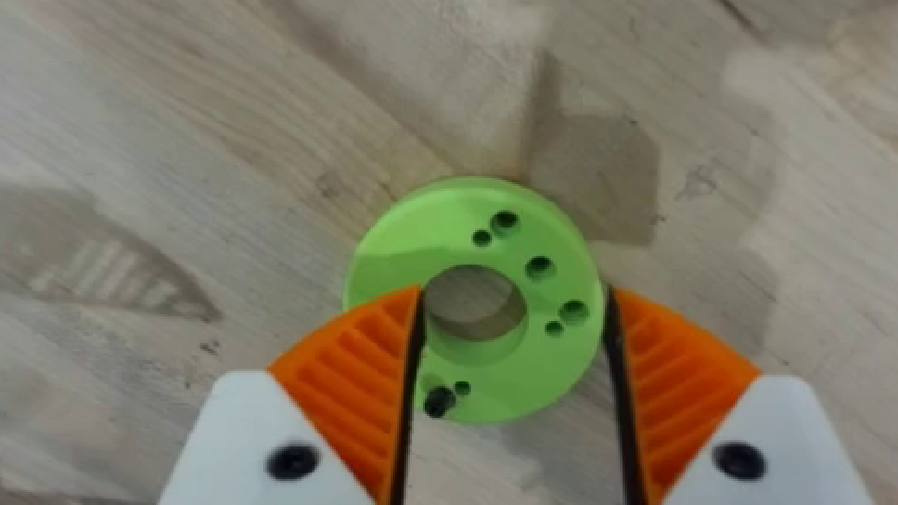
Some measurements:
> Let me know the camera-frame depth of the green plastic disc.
8.8 inches
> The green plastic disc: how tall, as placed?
0.7 inches
